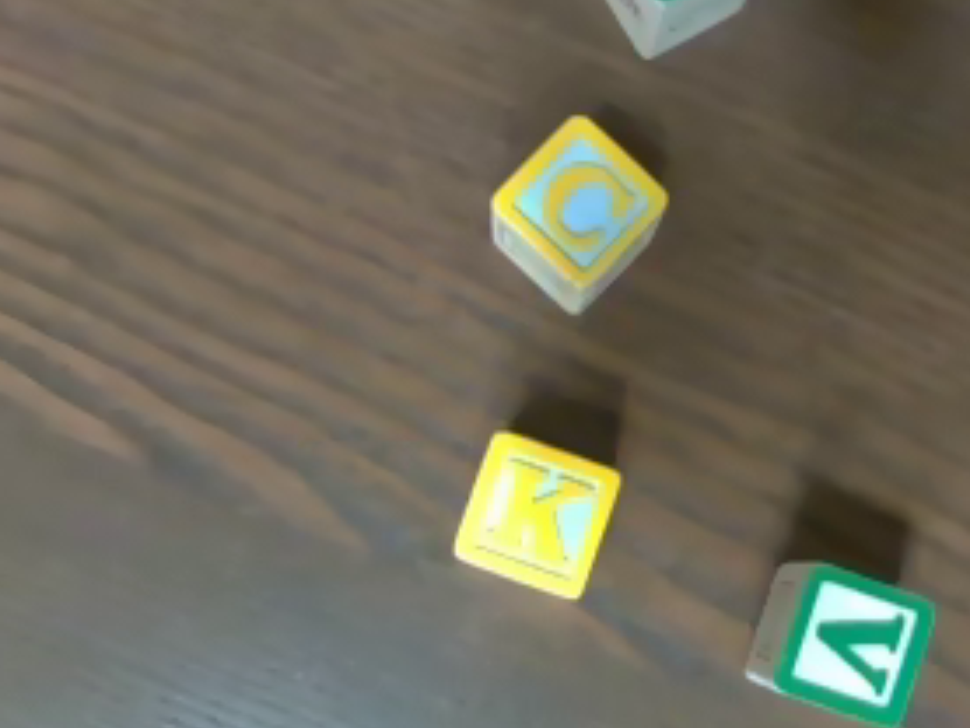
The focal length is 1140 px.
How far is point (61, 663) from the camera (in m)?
0.278
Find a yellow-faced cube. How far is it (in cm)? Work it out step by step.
Position in the image: (541, 505)
Edges: (513, 580), (560, 452)
Apparent size = √((560 - 513)² + (580 - 452)²) = 136 px
Physical size ≈ 3.0 cm
Depth = focal length · physical size / apparent size = 1140 · 3.0 / 136 = 25.1 cm
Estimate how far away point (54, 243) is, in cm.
28.3
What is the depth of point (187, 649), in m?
0.279
